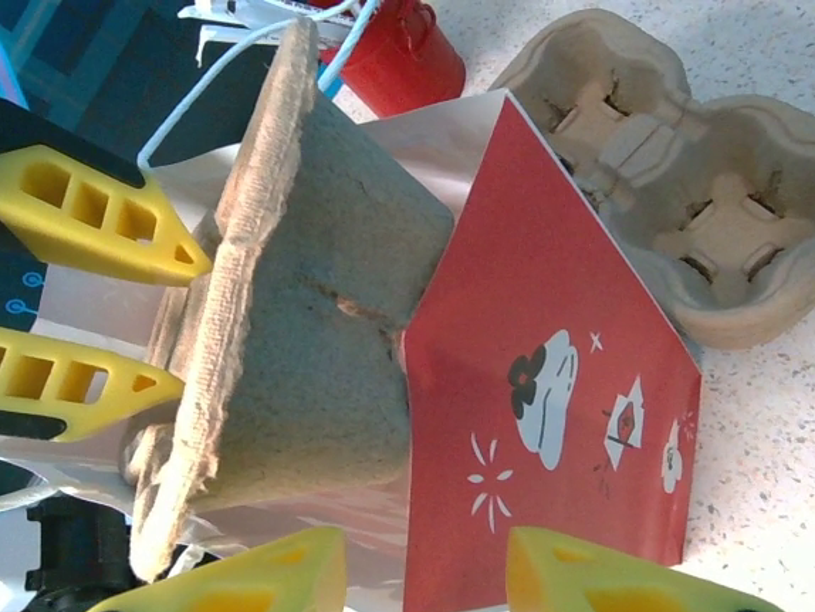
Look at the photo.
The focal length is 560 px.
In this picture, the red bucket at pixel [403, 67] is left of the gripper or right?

left

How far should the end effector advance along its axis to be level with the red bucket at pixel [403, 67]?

approx. 42.9 cm

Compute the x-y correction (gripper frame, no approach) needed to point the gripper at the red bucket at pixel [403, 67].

left 1.4 cm, then up 7.7 cm

